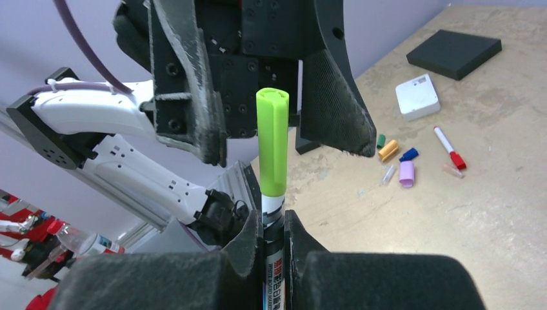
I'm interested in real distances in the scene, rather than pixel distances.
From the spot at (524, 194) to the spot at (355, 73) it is 53.1 cm.
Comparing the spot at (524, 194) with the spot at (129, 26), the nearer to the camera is the spot at (129, 26).
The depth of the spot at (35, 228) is 123.0 cm.
